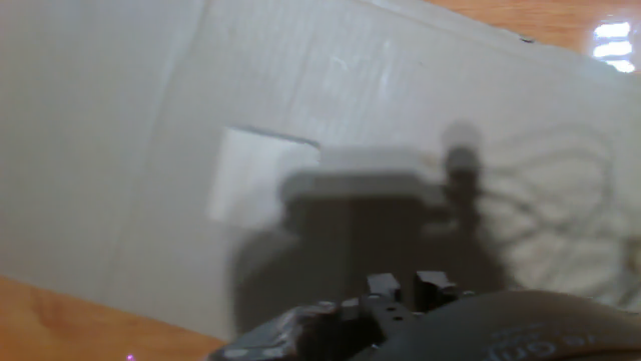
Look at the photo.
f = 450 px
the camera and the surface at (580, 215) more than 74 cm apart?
No

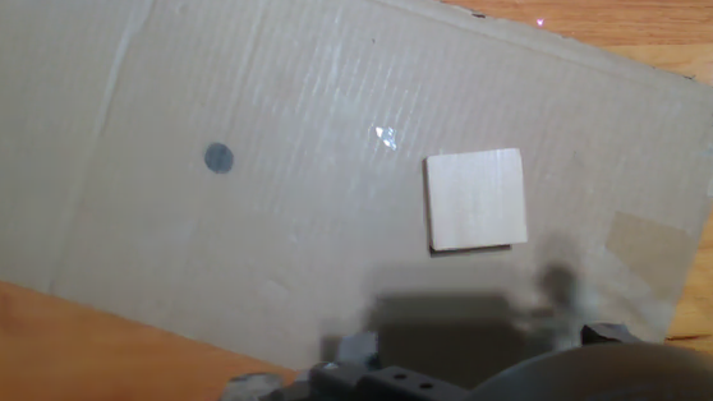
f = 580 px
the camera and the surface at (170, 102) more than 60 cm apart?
No

